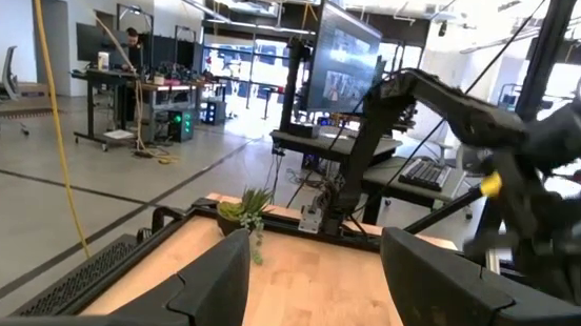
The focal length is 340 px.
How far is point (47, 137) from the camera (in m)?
4.207
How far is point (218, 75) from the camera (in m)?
5.513
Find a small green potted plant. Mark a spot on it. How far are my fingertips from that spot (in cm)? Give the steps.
Where the fingertips would meet: pixel (313, 238), depth ≈ 11.0 cm
Small green potted plant: pixel (240, 216), depth ≈ 79.3 cm
Forward = object depth − fingertip depth = 79.3 − 11.0 = 68.3 cm
Right of the fingertips ≈ -10.5 cm
Down from the fingertips ≈ 6.6 cm
Total distance = √(forward² + right² + down²) = √(68.3² + (-10.5)² + 6.6²) = 69.4 cm
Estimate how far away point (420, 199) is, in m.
1.223
